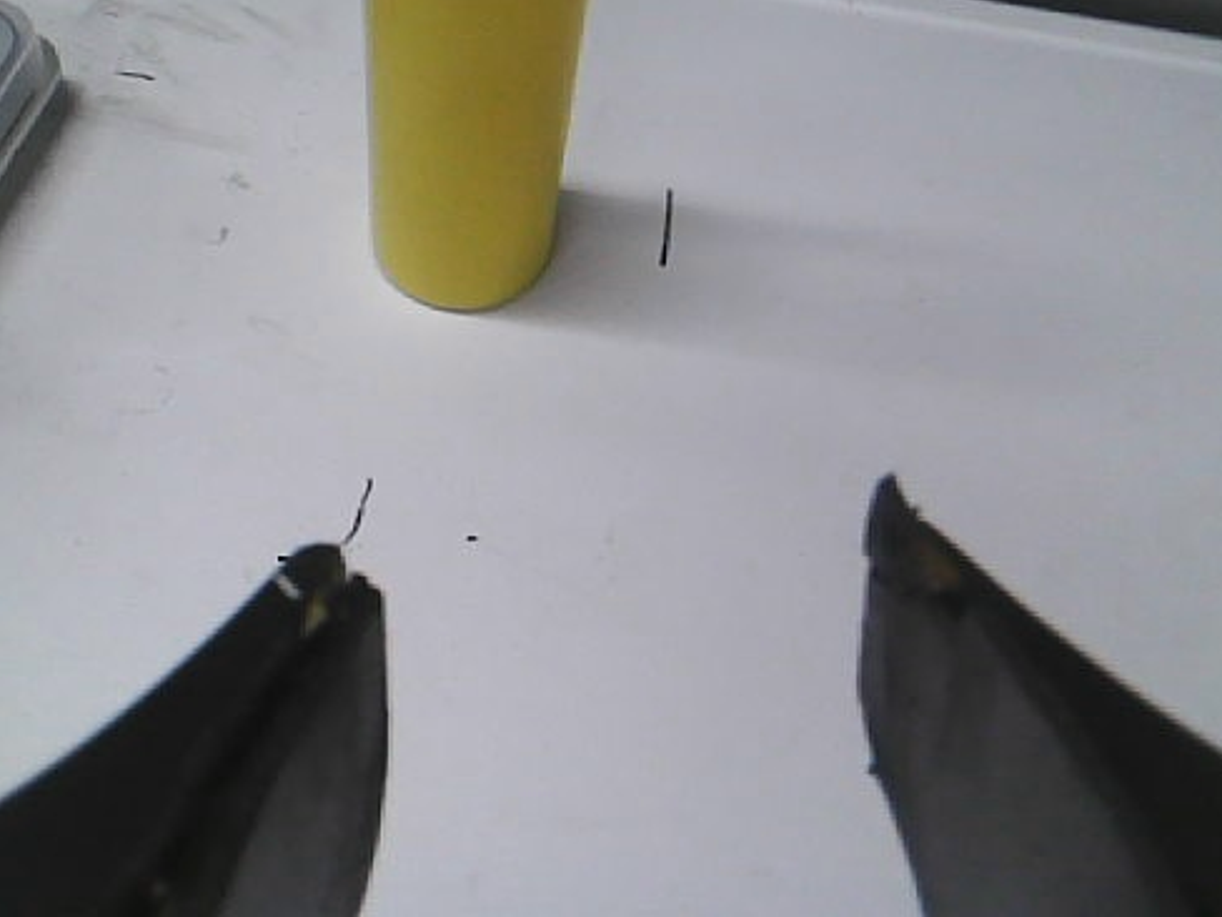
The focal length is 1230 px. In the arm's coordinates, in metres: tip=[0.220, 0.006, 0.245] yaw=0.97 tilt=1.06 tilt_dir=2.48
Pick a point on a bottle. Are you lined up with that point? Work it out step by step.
Bottle: pixel (477, 53)
Spot straight below the gripper: below the image
Gap right in the image ~ -0.023 m
Gap up in the image ~ 0.203 m
Image right, in the arm's axes = (cos(yaw), sin(yaw)) = (cos(0.97), sin(0.97)) = (0.565, 0.825)
Image up, in the arm's axes = (-sin(yaw), cos(yaw)) = (-0.825, 0.565)
Move = gap right * image right + gap up * image up = -0.023 * (0.565, 0.825) + 0.203 * (-0.825, 0.565) = (-0.180, 0.096) m
Goal = tip + move = (0.220, 0.006) + (-0.180, 0.096) = (0.040, 0.102) m
Distance to move = sqrt((-0.180)**2 + 0.096**2) = 0.204 m
Lined up (within 0.02 m)? 0.204 >= 0.02, so no
